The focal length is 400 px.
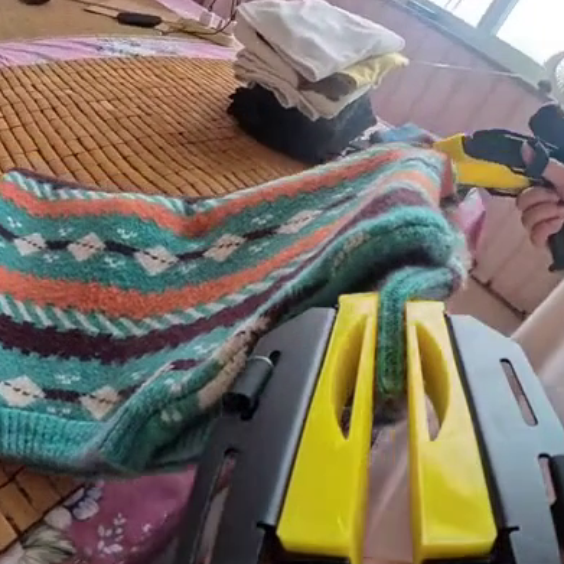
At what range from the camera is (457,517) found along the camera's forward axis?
0.058 metres

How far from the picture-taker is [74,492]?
1.132 ft

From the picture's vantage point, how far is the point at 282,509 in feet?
0.219

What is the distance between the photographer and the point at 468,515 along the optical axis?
2.26 inches

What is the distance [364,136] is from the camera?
1.091 metres

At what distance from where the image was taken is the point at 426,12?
168.8 centimetres

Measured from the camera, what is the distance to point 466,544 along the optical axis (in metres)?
0.054

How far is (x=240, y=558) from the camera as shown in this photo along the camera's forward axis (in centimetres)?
5.9
